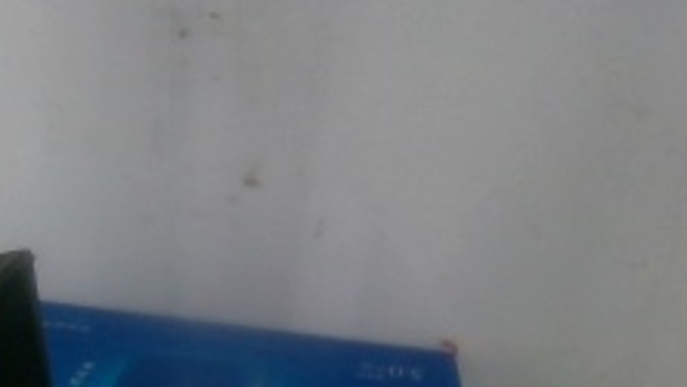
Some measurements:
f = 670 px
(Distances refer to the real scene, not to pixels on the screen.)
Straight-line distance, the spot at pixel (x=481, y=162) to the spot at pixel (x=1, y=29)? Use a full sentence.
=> The spot at pixel (x=481, y=162) and the spot at pixel (x=1, y=29) sit about 23.7 cm from each other.
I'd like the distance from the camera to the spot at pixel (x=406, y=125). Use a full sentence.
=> The scene depth at the spot at pixel (x=406, y=125) is 32.5 cm.
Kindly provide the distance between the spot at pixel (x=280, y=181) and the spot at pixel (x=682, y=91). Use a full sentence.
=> Between the spot at pixel (x=280, y=181) and the spot at pixel (x=682, y=91), the distance is 19.0 cm.
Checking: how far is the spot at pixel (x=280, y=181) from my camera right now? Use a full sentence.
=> The spot at pixel (x=280, y=181) lies at roughly 33.4 cm from the camera.
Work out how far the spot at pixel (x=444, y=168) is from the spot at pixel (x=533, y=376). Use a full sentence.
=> The direct distance between the spot at pixel (x=444, y=168) and the spot at pixel (x=533, y=376) works out to 12.5 cm.
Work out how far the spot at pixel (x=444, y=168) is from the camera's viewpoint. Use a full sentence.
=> The spot at pixel (x=444, y=168) lies at roughly 33.0 cm from the camera.
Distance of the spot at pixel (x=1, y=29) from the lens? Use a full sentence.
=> The distance from the camera to the spot at pixel (x=1, y=29) is 31.8 cm.
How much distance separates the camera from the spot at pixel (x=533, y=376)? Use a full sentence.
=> The range from the camera to the spot at pixel (x=533, y=376) is 35.9 cm.
